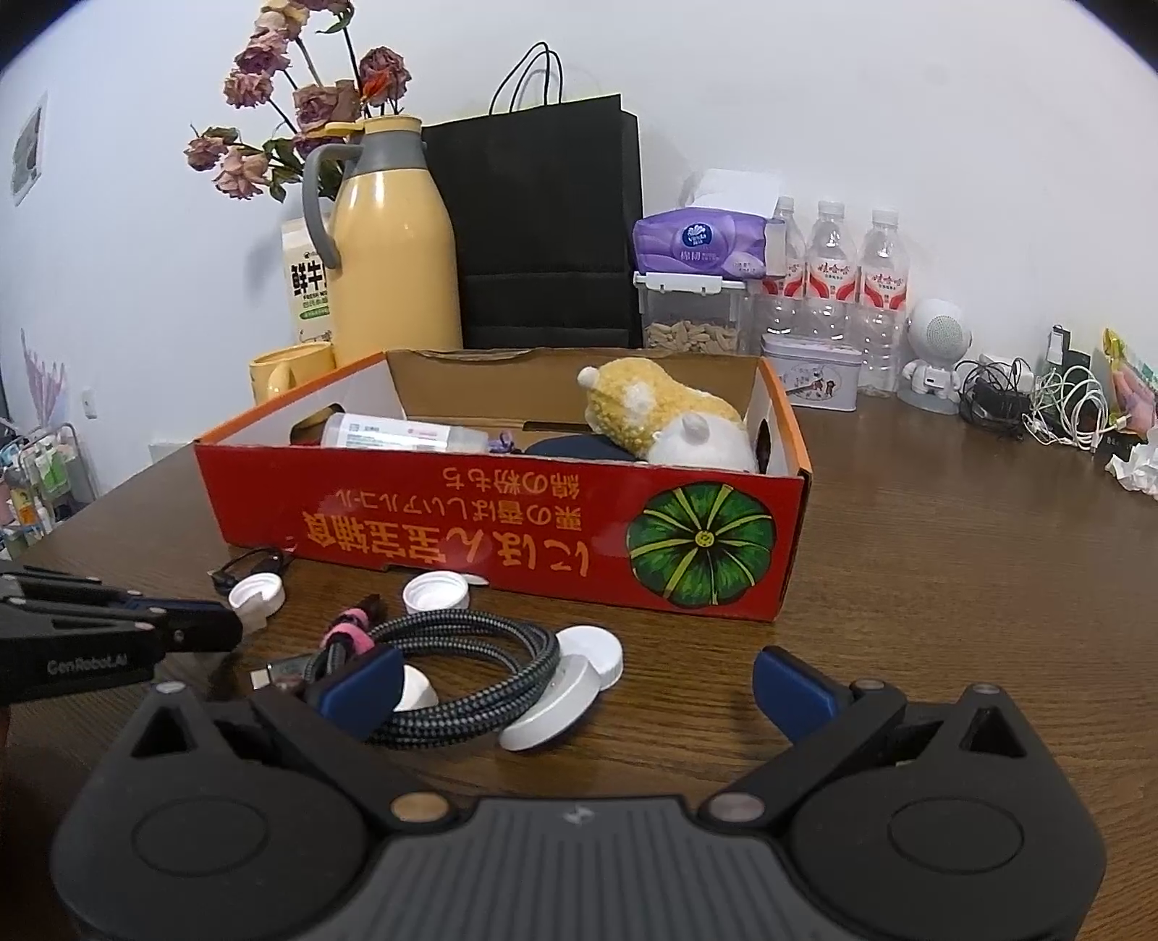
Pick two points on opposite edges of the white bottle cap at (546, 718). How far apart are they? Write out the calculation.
Actual span: about 3.6 cm
Opposite edges: (520, 751), (591, 663)
Span in pixels = sqrt((591 - 520)^2 + (751 - 663)^2) = 113 px
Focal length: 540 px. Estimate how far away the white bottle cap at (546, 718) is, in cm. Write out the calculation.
Depth = focal length * actual span / span in pixels = 540 * 3.6 / 113 = 17.2 cm
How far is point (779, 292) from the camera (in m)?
0.531
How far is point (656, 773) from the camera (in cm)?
15.9
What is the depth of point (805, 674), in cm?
10.5
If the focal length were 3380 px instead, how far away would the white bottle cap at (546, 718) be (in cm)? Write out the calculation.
Depth = focal length * actual span / span in pixels = 3380 * 3.6 / 113 = 107.7 cm
